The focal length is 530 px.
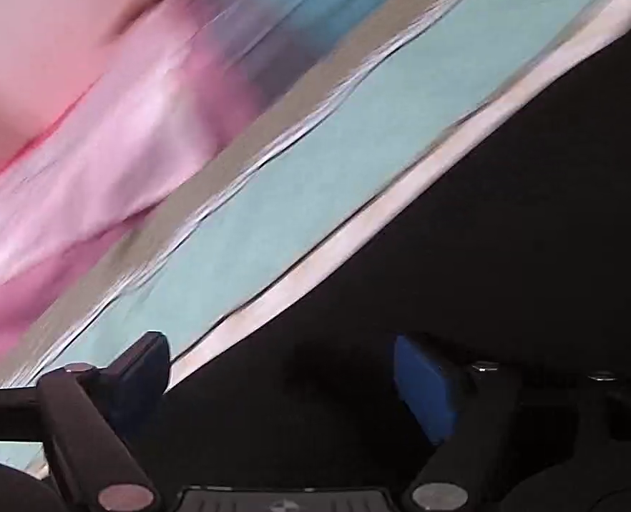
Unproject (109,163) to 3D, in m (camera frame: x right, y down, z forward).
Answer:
(-0.312, -0.138, 0.759)

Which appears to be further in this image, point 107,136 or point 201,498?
point 107,136

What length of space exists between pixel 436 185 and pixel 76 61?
132.1cm

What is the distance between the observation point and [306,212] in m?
0.240

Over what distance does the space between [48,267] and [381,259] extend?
785 millimetres

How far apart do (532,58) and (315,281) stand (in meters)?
0.126

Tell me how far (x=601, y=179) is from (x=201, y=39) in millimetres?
708

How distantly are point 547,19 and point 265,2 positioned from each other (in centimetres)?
56.5

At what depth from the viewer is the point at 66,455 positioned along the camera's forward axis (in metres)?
0.066

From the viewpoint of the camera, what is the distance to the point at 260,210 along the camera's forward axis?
26.5cm

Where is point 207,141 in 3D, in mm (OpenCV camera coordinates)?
(-155, -164, 751)

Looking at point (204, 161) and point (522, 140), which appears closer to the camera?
point (522, 140)

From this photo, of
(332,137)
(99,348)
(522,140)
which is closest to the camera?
(522,140)

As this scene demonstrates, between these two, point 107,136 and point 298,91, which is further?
point 107,136

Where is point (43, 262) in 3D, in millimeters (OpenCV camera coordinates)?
(-452, 16, 814)

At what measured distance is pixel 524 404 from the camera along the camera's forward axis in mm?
83

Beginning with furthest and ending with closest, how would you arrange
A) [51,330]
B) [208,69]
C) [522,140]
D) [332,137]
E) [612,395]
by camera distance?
[208,69] > [51,330] > [332,137] > [522,140] > [612,395]

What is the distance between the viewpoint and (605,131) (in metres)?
0.153

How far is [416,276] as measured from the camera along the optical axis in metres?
0.176

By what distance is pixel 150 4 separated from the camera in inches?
36.61

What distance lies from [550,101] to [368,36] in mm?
145

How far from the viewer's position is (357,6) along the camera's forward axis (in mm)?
673

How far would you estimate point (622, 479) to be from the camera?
2.26 inches
